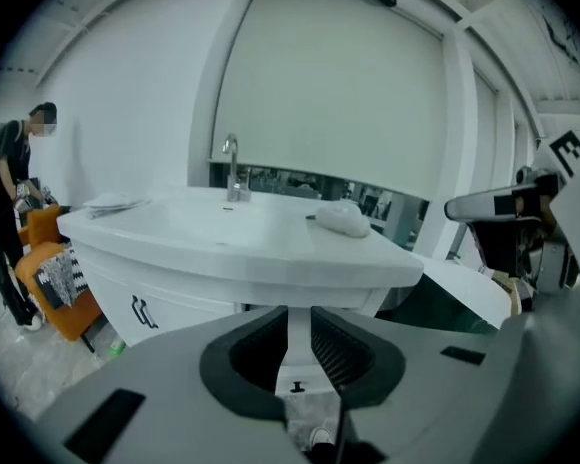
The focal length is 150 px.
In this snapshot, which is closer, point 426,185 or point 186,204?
point 186,204

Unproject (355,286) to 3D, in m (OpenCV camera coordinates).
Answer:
(0.109, 0.092, 0.230)

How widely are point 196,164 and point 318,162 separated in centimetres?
64.3

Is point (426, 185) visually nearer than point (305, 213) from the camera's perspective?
No

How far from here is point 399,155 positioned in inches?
29.02

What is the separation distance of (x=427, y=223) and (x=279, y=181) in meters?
1.308

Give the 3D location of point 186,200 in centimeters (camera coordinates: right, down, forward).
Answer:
(-44.6, -13.5, 57.4)

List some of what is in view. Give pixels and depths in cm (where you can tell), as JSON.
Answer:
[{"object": "sink", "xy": [211, 225]}, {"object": "faucet", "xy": [233, 169], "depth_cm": 55.7}, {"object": "white tabletop", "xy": [306, 252]}]

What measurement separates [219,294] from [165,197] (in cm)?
59.1

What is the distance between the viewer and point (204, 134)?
0.660m

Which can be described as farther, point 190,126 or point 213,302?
point 190,126

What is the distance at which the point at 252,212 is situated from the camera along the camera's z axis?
555 millimetres

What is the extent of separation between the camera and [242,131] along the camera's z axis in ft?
2.318

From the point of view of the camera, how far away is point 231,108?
25.80 inches

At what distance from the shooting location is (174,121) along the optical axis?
0.519 meters

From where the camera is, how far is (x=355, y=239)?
402 millimetres

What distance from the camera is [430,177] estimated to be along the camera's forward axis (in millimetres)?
776

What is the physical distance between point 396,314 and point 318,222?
25.08 inches
